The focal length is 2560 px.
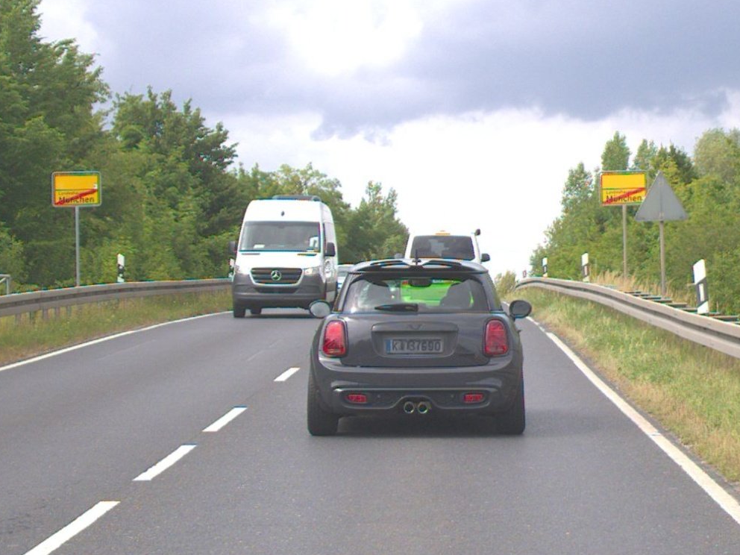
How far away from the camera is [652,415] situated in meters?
22.8

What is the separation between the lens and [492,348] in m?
19.6

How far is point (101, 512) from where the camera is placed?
14.6 metres

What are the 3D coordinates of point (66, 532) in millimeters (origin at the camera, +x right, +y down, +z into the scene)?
(-1616, 1352, 13731)

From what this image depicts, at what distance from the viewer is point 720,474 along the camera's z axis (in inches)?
658

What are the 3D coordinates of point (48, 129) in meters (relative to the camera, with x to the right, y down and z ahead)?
(-7.12, -3.26, 57.01)

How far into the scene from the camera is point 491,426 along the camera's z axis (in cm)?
2166

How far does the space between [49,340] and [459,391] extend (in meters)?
17.7

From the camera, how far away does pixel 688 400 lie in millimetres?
23223

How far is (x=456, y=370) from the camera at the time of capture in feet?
64.4

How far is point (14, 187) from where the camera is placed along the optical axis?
57.3 metres

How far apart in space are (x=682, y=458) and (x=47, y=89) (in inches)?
1696

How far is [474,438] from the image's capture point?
2025 cm

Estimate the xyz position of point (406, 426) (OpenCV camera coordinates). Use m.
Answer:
(0.31, 1.25, 21.61)
